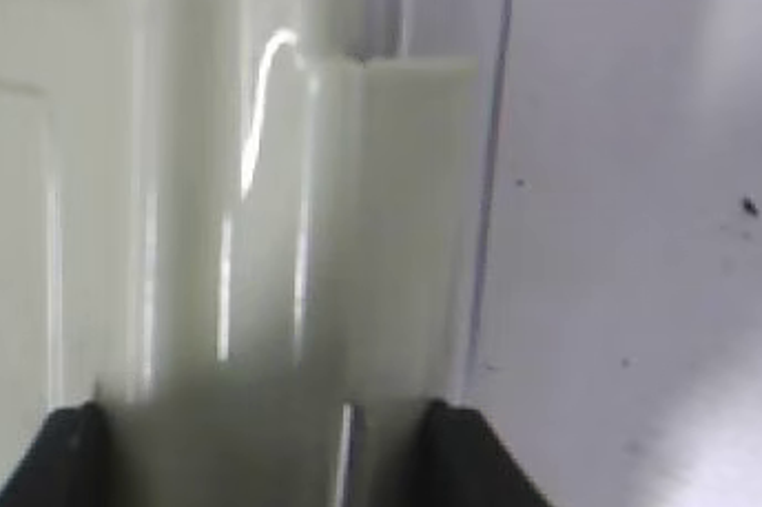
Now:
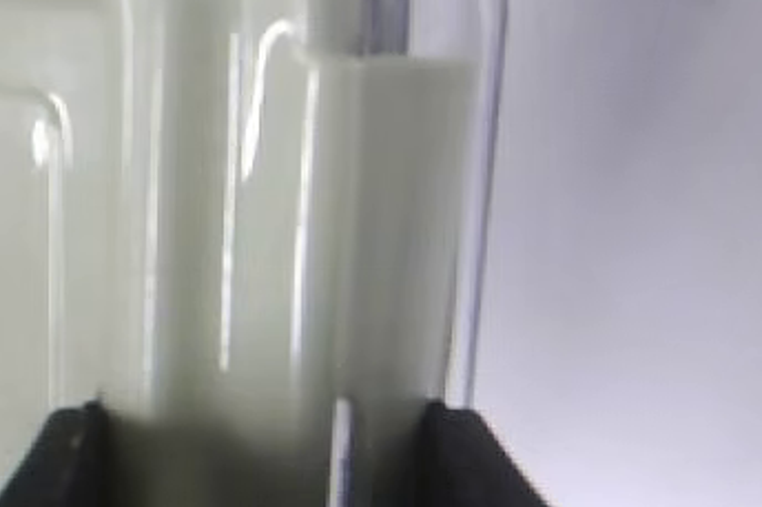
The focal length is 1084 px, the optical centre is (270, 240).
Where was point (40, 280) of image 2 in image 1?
moved
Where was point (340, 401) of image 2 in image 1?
moved
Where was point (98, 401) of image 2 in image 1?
moved
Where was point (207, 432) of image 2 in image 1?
moved
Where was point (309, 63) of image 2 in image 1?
moved
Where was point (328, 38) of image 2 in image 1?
moved
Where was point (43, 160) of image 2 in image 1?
moved
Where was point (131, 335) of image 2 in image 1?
moved
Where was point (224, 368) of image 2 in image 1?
moved
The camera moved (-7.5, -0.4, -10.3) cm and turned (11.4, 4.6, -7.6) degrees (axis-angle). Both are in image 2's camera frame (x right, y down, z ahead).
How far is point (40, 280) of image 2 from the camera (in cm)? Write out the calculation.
Same point in image 1: it moved, so can't triangulate
Depth ≈ 12.1 cm
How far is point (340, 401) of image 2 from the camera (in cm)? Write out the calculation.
Same point in image 1: it moved, so can't triangulate
Depth ≈ 9.6 cm
